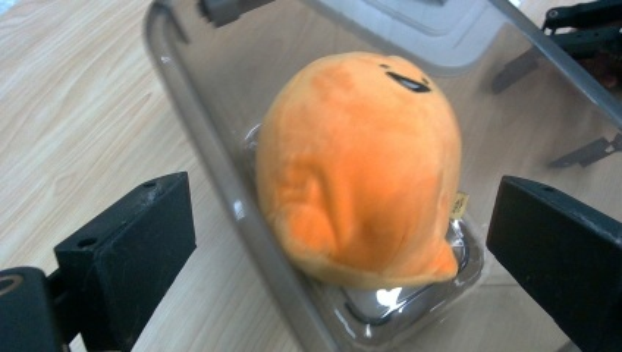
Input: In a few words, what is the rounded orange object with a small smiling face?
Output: A plush toy
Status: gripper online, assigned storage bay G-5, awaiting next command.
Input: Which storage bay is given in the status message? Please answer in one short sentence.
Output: The assigned storage bay is G-5.
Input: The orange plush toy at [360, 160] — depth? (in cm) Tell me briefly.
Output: Maybe 14.7 cm.
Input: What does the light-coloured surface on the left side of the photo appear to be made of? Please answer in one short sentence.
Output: It appears to be made of wood or a wood-look material.
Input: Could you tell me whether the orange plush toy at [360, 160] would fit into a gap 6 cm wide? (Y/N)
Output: N
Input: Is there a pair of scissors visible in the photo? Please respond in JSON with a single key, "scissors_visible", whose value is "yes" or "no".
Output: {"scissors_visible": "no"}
